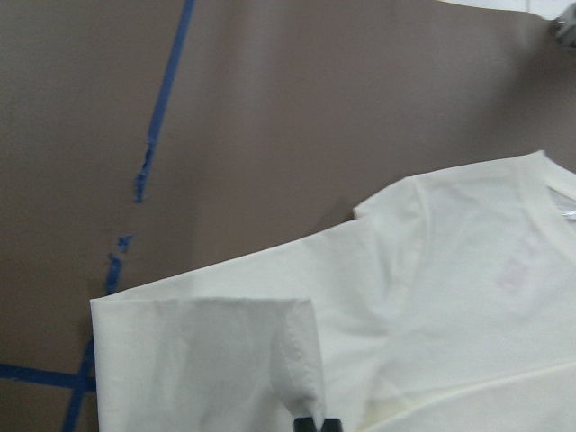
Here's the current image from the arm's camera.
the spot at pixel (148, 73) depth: 36.8 centimeters
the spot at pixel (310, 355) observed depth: 19.0 centimeters
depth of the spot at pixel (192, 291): 32.0 centimeters
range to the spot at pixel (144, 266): 32.4 centimeters
